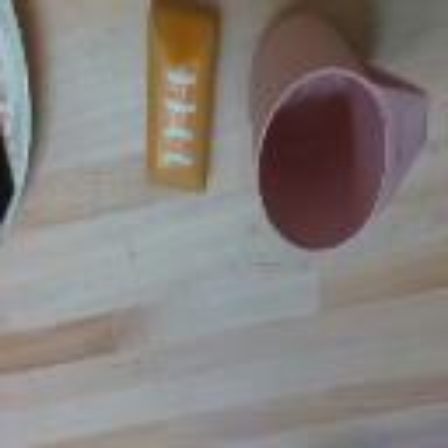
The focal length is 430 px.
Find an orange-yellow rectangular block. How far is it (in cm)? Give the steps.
Location: (180, 92)
Edges: (148, 96), (211, 96)
Size in pixels = 211 - 148 = 63 px
Real size ≈ 4.3 cm
Depth = focal length · real size / size in pixels = 430 · 4.3 / 63 = 29.3 cm
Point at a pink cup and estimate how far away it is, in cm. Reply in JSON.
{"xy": [323, 148], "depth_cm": 32.3}
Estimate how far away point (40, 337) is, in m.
0.387
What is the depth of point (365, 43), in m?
0.315
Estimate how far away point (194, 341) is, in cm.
39.6
